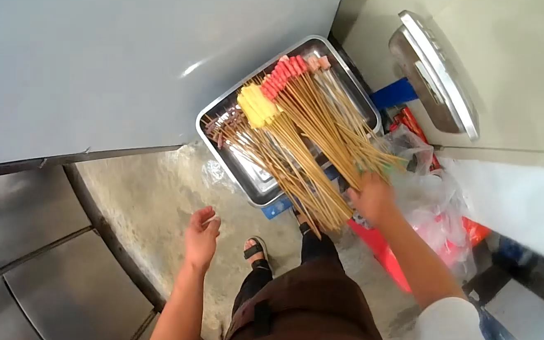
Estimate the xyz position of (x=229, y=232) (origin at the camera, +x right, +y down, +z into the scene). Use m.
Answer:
(-0.224, 0.321, 1.284)

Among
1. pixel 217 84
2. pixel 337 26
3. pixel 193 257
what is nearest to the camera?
pixel 193 257

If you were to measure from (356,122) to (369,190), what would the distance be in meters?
0.184

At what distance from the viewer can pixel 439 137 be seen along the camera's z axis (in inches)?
27.84

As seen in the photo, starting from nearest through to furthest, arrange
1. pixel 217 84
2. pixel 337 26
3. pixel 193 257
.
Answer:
pixel 193 257
pixel 217 84
pixel 337 26

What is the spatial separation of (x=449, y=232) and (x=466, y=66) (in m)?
0.539

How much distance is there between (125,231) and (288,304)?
1174 mm

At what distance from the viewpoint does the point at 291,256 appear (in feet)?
4.186

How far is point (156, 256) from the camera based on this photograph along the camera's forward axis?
124.8 centimetres

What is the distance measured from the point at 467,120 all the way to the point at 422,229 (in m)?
0.526

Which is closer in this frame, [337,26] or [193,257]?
[193,257]

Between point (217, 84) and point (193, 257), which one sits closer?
point (193, 257)

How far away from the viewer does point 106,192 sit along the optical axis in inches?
49.28

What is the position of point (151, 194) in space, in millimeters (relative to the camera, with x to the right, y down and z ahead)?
(-647, 130, 1249)

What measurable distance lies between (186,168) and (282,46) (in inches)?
31.81

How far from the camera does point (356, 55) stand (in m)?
0.924

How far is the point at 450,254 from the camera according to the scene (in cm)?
71.7

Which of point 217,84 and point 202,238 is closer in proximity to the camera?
point 202,238

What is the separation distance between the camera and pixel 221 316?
1279 millimetres

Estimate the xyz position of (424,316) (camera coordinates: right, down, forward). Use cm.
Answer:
(21.7, 21.3, 27.3)

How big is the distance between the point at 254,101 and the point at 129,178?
3.361ft

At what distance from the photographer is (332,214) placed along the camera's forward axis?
0.577m

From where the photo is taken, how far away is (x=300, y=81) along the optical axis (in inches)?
20.31
